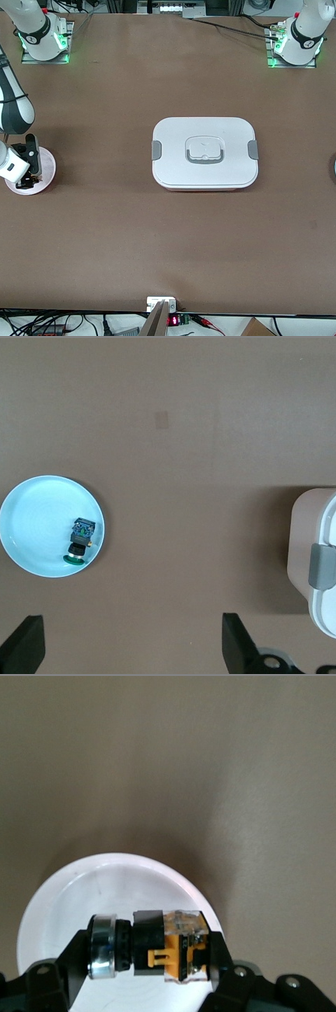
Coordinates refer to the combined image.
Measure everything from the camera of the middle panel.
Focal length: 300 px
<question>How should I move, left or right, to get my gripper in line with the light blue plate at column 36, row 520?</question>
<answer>left</answer>
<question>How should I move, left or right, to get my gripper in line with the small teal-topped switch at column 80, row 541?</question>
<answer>left</answer>
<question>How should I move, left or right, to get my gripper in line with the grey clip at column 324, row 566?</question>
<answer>right</answer>
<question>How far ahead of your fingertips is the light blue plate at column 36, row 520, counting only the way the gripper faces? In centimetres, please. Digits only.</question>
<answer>37.8</answer>
